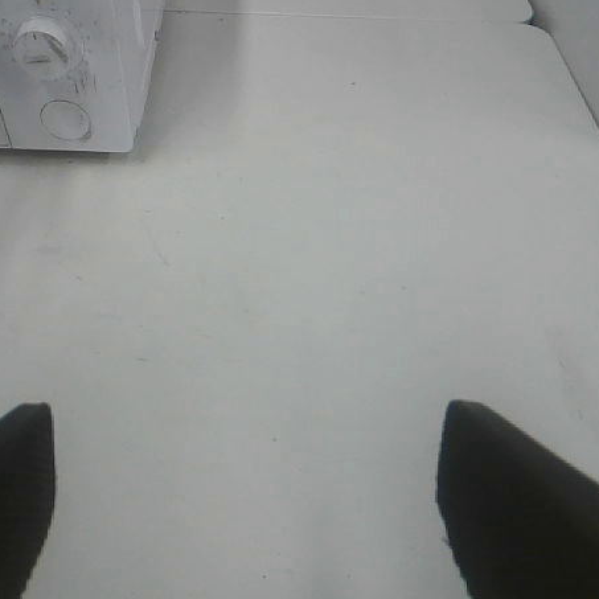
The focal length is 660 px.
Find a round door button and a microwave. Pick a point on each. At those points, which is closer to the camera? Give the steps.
Round door button: at (64, 118), depth ≈ 49.0 cm
Microwave: at (76, 39), depth ≈ 44.0 cm
Depths: 44.0 < 49.0
Closer to the camera: microwave
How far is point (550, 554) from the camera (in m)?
0.08
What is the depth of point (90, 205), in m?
0.51
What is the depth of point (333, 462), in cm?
38.0
